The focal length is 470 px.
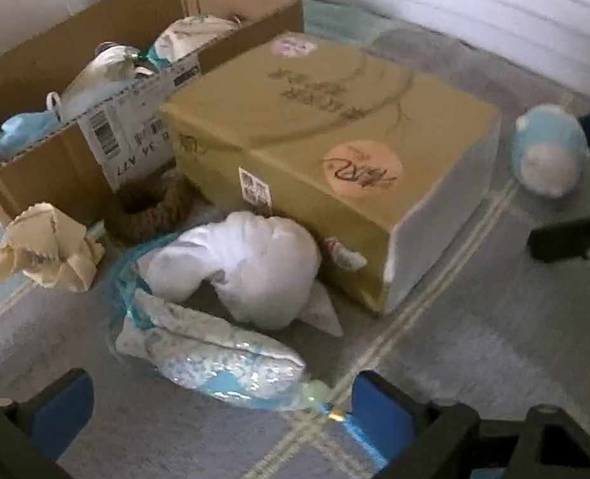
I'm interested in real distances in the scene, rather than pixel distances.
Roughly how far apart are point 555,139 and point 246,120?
0.508 ft

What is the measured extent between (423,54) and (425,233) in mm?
209

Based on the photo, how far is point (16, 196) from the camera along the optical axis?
7.79 inches

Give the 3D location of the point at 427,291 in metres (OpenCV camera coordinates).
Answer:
(0.060, 0.023, 0.207)

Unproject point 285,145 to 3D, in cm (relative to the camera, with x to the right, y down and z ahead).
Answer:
(-0.3, -3.7, 18.5)

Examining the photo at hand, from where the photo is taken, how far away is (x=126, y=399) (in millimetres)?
184

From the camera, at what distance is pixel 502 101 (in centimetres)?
29.4

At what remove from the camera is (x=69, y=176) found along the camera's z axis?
21.8 centimetres

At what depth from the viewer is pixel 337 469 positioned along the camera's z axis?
162 millimetres

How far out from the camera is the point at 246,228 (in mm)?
190

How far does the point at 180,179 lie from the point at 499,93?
0.224m

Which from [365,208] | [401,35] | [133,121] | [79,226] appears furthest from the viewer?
[401,35]

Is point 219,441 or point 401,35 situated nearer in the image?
point 219,441

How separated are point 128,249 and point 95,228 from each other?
0.123 feet

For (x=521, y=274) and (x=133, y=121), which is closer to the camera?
(x=521, y=274)

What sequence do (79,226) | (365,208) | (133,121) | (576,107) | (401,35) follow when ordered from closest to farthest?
(365,208) → (79,226) → (133,121) → (576,107) → (401,35)

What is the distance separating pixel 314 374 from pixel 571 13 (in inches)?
12.75

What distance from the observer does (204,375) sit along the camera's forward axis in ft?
0.441

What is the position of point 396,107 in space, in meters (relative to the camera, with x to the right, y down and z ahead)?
(0.045, -0.057, 0.197)

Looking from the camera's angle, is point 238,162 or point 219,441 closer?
point 219,441

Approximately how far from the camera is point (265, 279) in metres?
0.176

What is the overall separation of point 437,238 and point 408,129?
0.048m

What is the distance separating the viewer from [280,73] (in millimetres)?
220
